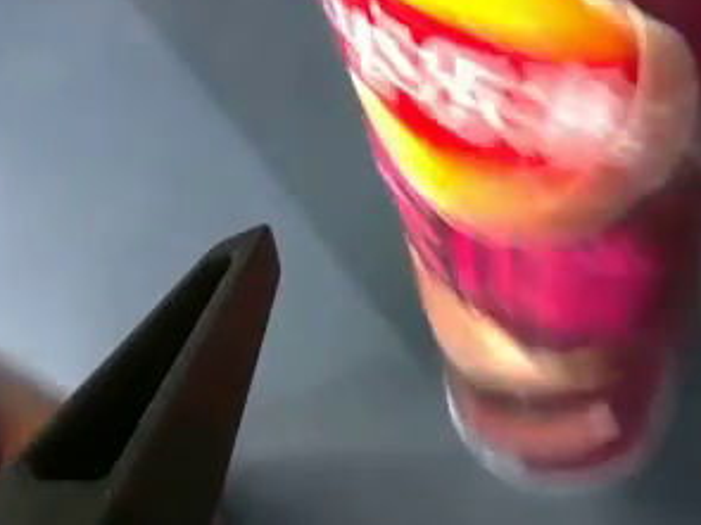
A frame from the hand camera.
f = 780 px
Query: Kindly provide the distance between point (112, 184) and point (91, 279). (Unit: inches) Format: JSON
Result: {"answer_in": 1.6}
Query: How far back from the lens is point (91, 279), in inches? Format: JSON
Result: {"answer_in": 11.1}
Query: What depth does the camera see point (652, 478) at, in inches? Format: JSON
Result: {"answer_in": 8.1}
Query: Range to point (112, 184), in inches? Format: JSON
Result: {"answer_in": 11.9}
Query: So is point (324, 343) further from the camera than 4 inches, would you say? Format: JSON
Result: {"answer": true}
